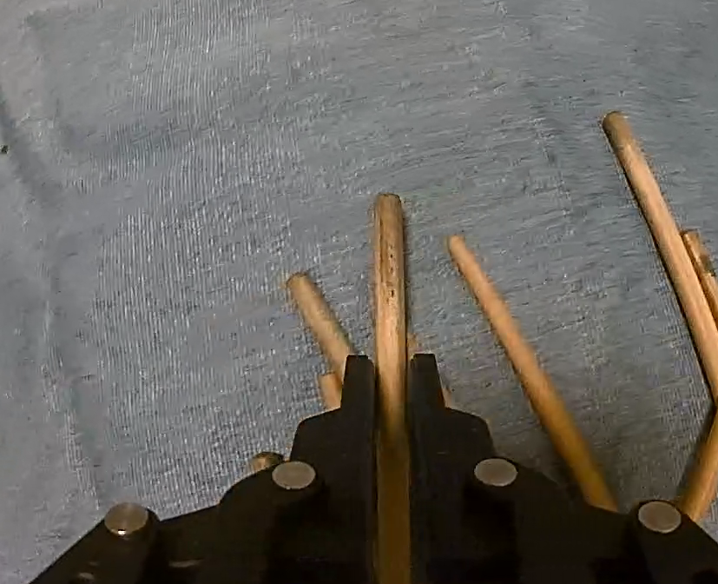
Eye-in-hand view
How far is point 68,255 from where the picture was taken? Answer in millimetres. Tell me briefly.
In camera coordinates, point 68,255 has a depth of 154 mm.
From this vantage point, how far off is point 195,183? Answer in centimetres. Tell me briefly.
From the lens, point 195,183 is about 15.6 cm away.
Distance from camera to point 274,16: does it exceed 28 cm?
No.
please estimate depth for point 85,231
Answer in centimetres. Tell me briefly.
Point 85,231 is at a depth of 15.5 cm.
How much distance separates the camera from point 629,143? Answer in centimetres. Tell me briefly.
The camera is separated from point 629,143 by 14.2 cm.
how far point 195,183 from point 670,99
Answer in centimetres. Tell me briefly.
The direct distance between point 195,183 and point 670,99 works out to 15.9 cm.
